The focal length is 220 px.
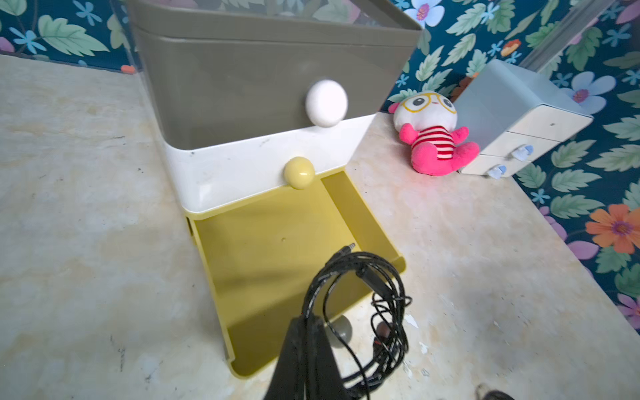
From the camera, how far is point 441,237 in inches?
14.90

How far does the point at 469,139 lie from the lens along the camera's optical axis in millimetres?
436

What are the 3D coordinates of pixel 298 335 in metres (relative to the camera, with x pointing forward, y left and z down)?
(0.080, 0.004, 0.045)

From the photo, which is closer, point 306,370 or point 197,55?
point 306,370

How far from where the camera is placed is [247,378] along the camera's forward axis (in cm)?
16.0

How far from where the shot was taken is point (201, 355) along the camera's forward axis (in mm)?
205

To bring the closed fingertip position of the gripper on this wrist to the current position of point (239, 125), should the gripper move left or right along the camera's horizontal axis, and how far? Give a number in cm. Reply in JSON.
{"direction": "left", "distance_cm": 4.6}

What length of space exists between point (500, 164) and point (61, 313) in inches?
27.54

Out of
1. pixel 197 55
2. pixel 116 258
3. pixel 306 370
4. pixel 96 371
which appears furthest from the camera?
pixel 116 258

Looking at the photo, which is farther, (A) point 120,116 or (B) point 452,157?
(B) point 452,157

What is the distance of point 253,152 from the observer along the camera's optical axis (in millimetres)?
172

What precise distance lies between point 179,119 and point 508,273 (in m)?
0.51

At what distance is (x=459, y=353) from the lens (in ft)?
0.91

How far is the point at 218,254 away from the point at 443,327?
0.30m

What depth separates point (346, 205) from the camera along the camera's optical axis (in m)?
0.31

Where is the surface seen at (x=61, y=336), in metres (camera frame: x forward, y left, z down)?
(0.186, 0.208, 0.106)

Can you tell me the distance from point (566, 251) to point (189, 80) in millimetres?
715

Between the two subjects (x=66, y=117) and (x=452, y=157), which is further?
(x=452, y=157)

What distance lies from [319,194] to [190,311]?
0.20 metres

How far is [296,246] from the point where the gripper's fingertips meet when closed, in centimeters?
19.1

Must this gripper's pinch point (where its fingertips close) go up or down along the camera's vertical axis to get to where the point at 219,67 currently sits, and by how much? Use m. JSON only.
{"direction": "up", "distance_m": 0.113}

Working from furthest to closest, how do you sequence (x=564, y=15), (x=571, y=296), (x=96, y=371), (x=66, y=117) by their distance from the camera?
(x=564, y=15) → (x=571, y=296) → (x=66, y=117) → (x=96, y=371)

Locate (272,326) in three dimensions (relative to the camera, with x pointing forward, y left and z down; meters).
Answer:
(0.231, 0.038, 0.121)

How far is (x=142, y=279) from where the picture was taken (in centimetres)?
22.4

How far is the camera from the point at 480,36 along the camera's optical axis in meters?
0.48

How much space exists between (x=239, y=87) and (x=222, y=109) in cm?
1.6

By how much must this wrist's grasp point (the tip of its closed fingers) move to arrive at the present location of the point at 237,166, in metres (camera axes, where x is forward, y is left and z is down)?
(0.080, 0.057, -0.075)
